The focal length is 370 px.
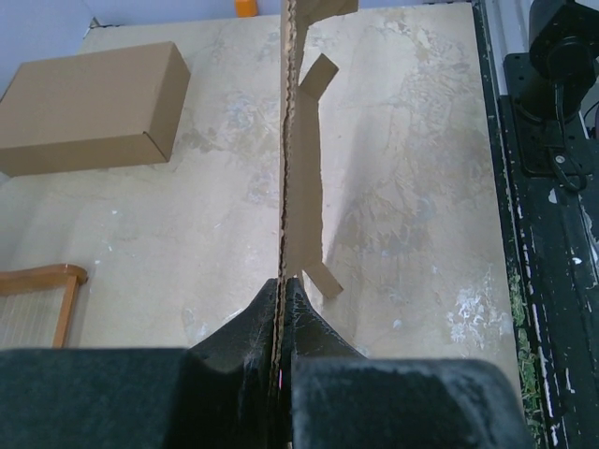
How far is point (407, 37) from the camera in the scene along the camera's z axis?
0.559 metres

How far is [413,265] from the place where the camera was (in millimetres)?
388

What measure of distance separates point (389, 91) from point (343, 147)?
11.6 centimetres

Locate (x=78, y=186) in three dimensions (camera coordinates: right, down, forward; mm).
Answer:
(-322, -58, 514)

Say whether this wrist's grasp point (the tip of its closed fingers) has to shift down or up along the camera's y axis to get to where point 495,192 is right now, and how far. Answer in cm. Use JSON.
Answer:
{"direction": "up", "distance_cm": 6.5}

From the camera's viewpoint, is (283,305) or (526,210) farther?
(526,210)

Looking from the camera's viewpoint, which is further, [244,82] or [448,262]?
[244,82]

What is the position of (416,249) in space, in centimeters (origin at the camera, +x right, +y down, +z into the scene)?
(12.3, 2.4, 39.6)

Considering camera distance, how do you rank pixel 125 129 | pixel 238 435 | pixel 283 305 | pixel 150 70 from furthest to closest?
pixel 150 70 → pixel 125 129 → pixel 283 305 → pixel 238 435

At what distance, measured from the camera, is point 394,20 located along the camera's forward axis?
0.584 m

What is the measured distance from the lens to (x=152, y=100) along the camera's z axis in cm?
48.6

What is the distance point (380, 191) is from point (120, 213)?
339mm

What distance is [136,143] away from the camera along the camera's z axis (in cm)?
47.5

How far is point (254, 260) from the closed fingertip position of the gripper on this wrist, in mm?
275

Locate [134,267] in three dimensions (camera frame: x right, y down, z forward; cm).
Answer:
(-20.5, 4.9, 43.7)

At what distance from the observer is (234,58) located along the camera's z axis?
596mm

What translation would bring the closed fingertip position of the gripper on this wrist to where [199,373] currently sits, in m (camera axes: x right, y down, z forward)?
(-0.003, -0.010, -0.111)

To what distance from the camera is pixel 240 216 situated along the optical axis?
44.9 cm

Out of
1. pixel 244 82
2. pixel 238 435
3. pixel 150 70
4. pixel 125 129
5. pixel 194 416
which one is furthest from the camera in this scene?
pixel 244 82

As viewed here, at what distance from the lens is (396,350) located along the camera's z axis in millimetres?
350

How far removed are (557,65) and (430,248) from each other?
0.709ft

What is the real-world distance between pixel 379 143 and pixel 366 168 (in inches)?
1.70

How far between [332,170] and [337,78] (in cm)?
16.8

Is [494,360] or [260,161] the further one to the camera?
[260,161]

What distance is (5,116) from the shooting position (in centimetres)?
51.5

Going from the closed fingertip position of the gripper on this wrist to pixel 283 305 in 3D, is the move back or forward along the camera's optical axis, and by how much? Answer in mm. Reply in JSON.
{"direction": "back", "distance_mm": 35}

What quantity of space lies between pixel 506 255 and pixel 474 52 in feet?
1.051
